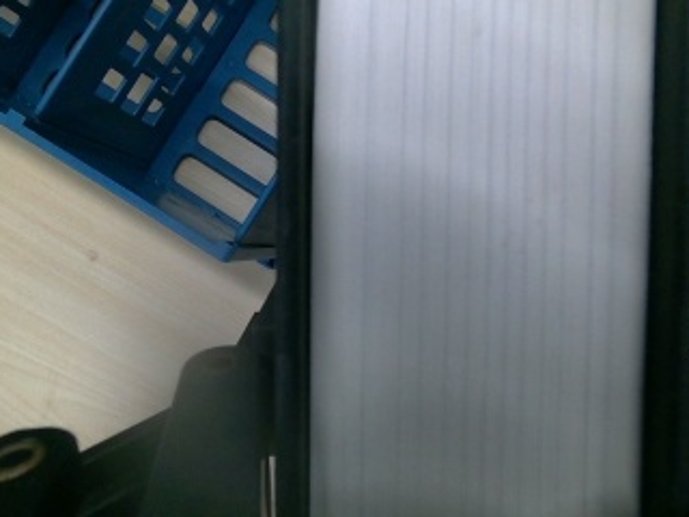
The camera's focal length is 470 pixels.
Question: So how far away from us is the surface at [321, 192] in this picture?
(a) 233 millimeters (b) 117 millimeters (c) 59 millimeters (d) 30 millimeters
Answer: c

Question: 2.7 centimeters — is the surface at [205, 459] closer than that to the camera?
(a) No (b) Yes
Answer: a

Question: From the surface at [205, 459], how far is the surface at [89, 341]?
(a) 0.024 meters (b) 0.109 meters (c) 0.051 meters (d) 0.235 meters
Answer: d

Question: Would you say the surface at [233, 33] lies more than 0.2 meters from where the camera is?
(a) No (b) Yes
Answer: b

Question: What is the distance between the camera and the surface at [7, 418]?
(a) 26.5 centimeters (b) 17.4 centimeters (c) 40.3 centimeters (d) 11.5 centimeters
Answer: a

